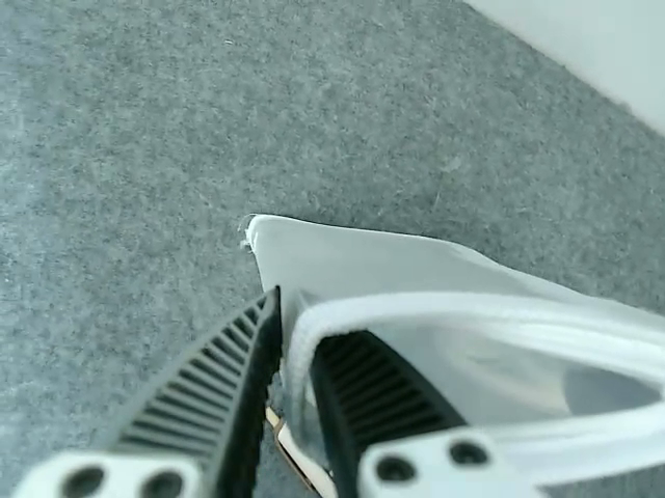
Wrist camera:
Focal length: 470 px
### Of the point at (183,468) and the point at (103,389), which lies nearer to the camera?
the point at (183,468)

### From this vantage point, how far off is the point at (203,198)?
0.295m

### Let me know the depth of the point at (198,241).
0.287m

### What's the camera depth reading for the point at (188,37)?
0.327m

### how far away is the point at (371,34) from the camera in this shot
0.355m

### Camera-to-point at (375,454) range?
0.075m

